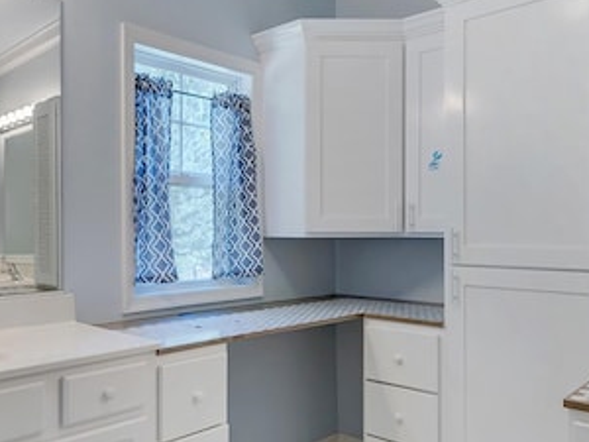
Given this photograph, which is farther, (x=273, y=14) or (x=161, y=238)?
(x=273, y=14)

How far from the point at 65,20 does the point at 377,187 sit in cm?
158

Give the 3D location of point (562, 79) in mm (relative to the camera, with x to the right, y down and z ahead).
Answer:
(942, -497, 2007)

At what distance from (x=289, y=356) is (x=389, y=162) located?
3.92 ft

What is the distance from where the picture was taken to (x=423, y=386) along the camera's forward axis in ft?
7.76

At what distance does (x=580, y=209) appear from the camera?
1959 mm

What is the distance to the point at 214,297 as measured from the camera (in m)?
2.66

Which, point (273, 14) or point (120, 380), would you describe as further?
point (273, 14)

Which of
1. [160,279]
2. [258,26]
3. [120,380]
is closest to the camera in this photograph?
[120,380]

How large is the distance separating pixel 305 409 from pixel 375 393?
0.73 metres

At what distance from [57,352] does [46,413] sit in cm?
17

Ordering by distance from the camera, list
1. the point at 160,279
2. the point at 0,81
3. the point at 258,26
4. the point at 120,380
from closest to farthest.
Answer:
the point at 120,380 < the point at 0,81 < the point at 160,279 < the point at 258,26

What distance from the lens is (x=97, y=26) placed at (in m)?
2.17

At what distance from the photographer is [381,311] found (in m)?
2.69

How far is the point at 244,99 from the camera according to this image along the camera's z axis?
9.39ft

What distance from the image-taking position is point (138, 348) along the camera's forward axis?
165 cm

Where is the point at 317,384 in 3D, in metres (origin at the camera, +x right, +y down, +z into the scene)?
(0.12, 0.96, 3.20)

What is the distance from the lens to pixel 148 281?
2420 millimetres

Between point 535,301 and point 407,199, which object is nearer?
point 535,301

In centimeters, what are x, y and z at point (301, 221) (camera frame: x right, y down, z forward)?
(3, 0, 274)

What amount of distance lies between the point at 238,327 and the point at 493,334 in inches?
39.6

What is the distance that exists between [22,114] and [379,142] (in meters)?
1.62

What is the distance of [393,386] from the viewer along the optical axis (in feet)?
8.07
